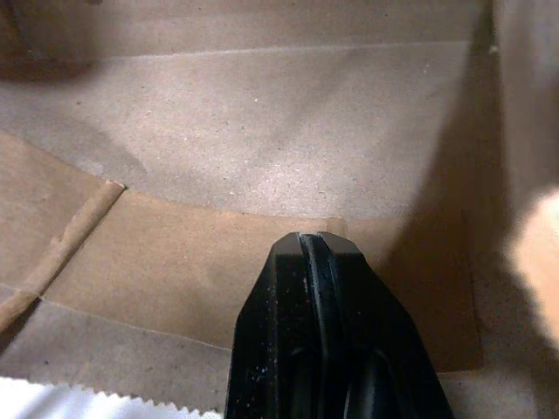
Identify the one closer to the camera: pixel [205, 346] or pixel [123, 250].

pixel [205, 346]

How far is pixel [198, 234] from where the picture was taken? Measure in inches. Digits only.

4.5

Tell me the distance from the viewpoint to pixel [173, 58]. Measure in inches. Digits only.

6.1

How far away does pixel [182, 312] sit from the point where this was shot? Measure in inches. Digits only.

3.7

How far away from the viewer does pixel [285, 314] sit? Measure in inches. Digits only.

2.5

